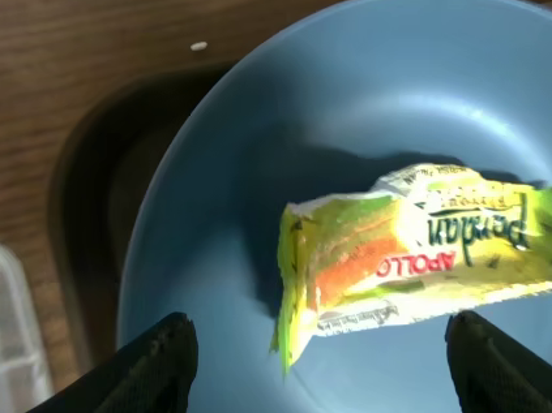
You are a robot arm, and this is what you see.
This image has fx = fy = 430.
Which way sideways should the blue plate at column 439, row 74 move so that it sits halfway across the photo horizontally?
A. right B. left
B
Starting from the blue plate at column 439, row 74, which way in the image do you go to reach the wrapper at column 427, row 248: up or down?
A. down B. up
A
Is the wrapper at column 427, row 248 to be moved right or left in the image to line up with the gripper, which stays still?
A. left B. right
A
